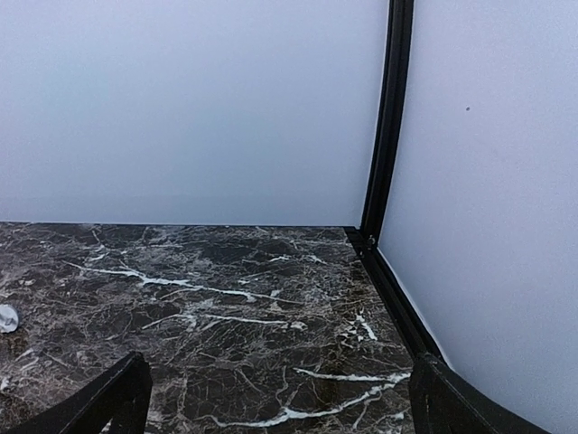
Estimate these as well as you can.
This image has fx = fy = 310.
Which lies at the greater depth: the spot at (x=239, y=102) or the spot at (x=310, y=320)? The spot at (x=239, y=102)
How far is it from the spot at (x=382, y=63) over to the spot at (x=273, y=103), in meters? 0.187 m
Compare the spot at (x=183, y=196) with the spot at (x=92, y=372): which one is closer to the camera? The spot at (x=92, y=372)
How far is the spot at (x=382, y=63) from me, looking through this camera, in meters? 0.431 m
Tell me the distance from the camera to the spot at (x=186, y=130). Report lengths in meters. 0.448 m
